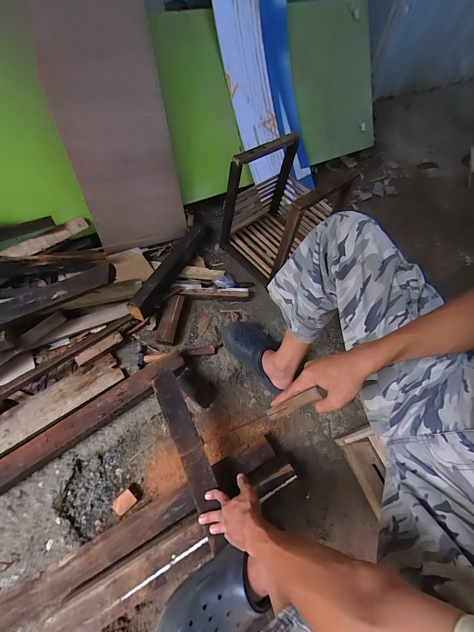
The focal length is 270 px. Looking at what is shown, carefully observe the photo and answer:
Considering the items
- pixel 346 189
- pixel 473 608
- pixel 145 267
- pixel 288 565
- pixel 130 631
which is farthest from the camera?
pixel 145 267

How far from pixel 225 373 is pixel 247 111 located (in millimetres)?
1147

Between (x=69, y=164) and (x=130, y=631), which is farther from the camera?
(x=69, y=164)

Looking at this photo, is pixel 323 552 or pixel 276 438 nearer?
pixel 323 552

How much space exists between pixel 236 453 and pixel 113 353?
47.6 cm

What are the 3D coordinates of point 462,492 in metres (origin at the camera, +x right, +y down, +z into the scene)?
(0.300, 0.235, 0.354)

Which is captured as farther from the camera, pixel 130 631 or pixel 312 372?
pixel 130 631

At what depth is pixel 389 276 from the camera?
47.7 centimetres

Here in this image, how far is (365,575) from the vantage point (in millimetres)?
261

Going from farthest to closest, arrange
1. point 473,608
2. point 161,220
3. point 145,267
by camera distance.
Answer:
point 161,220, point 145,267, point 473,608

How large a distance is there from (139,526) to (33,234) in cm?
91.7

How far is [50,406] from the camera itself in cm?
73.0

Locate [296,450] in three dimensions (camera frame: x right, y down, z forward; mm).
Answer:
(169, 380, 753)

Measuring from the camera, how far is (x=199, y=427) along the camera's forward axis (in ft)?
2.491

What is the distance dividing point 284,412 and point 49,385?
72.6 centimetres

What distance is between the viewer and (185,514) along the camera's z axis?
630 millimetres

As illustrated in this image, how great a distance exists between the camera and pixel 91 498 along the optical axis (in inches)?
26.78

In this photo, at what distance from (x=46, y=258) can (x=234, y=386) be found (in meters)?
0.708

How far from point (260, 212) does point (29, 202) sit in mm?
824

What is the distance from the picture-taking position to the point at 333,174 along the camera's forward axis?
4.947 ft

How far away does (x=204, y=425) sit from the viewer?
29.97 inches

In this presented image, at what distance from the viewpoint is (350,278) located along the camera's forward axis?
50.7 centimetres

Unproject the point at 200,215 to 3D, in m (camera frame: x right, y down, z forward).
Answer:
(-0.157, -0.437, 1.154)
